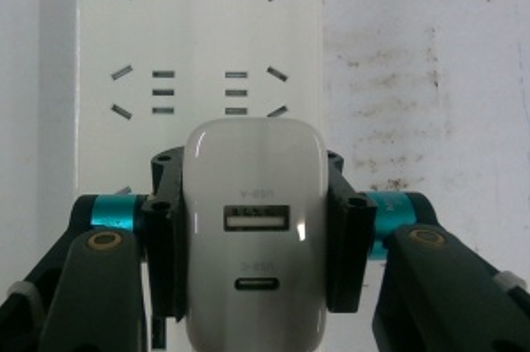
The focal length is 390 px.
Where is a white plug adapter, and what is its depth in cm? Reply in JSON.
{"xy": [256, 160], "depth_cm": 9.2}
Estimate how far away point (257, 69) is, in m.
0.13
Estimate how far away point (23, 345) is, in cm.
6.3
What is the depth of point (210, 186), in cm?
9.1
